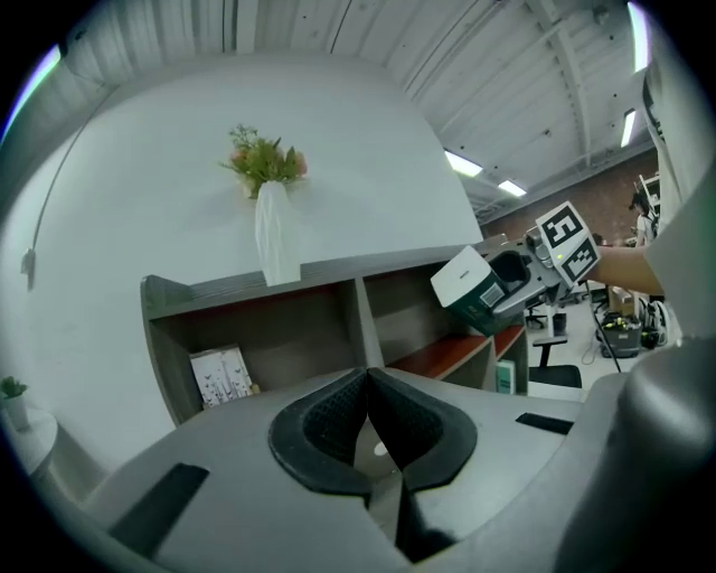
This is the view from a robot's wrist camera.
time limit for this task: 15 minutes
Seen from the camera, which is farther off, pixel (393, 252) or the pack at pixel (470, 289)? pixel (393, 252)
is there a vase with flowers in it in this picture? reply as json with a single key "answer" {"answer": "yes"}
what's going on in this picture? a fisheye view past a black-tipped gripper shows a grey shelf unit against a white wall with a vase of flowers on top, while another gripper on the right holds a green and white box.
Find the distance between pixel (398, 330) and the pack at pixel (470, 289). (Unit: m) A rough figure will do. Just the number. 0.24
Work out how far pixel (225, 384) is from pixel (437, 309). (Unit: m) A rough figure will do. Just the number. 0.54
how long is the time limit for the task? the time limit is 15 minutes.
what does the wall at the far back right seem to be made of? looks like brick
